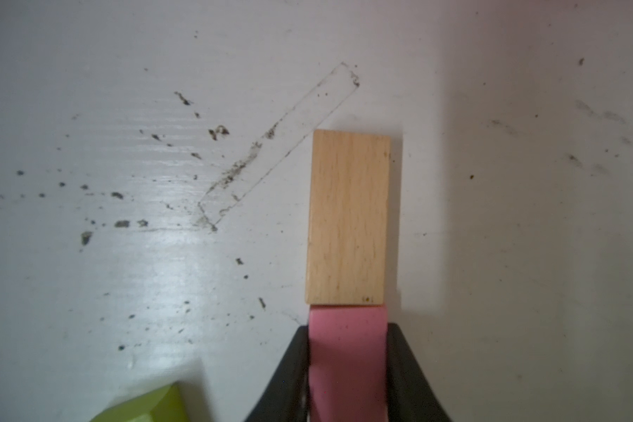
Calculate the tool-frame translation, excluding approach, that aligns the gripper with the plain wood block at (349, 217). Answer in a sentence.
The alignment correction needed for the plain wood block at (349, 217) in the gripper frame is 0.1 inches right and 1.8 inches up.
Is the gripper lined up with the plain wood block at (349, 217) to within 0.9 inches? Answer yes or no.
no
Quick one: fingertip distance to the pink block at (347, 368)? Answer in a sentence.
The separation between the fingertips and the pink block at (347, 368) measures 0.5 inches.
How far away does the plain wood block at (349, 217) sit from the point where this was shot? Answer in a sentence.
The range from the camera to the plain wood block at (349, 217) is 3.4 inches.
